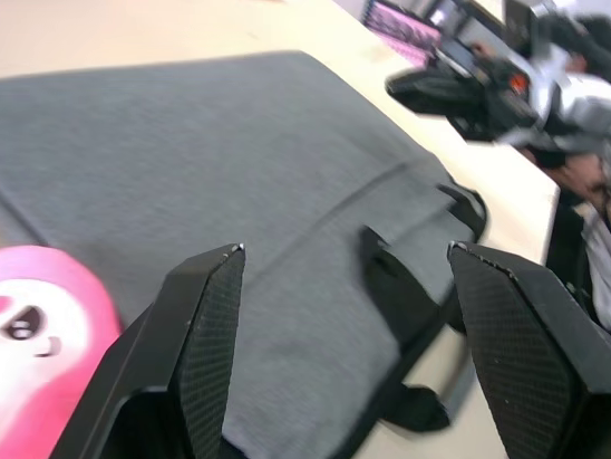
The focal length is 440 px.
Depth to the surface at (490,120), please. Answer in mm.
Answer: 338
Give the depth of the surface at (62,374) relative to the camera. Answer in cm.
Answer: 15.4
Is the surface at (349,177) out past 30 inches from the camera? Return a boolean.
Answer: false
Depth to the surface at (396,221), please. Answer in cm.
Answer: 32.5
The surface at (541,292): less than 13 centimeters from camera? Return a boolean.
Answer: true
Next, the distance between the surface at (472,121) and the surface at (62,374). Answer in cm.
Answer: 32.1
